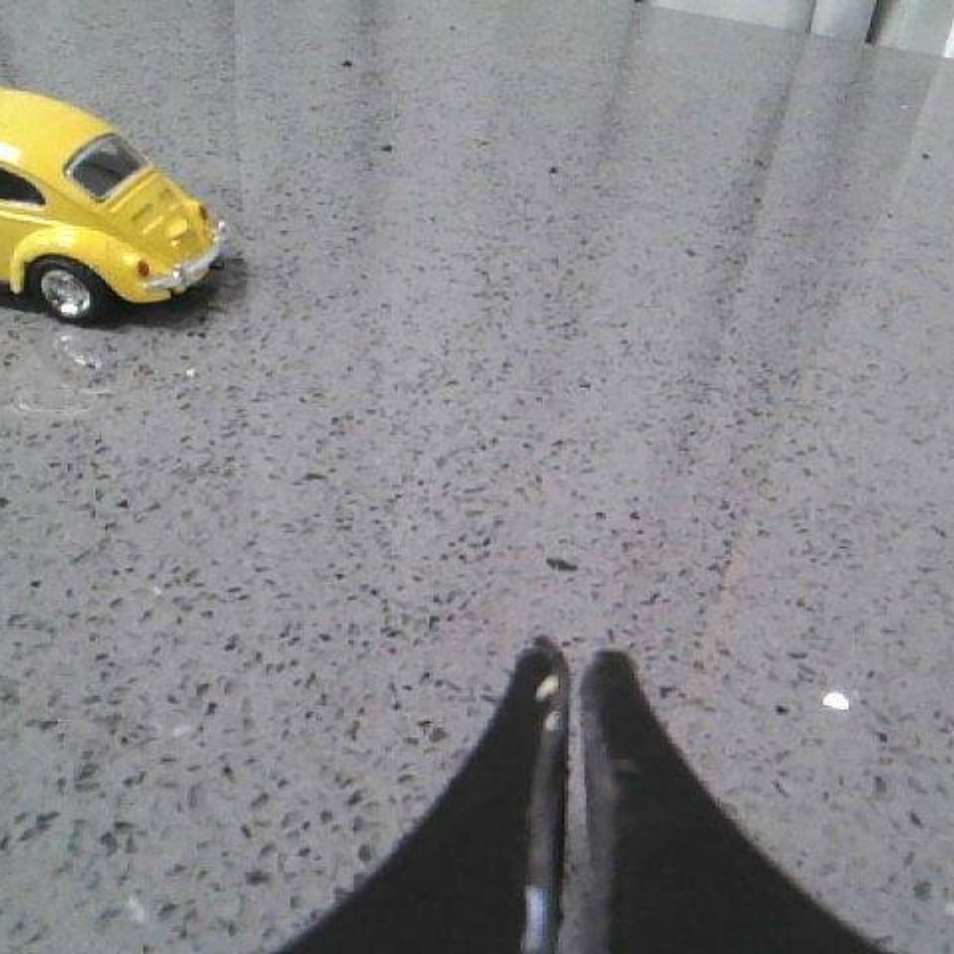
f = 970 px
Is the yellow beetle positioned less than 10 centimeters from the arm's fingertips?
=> No.
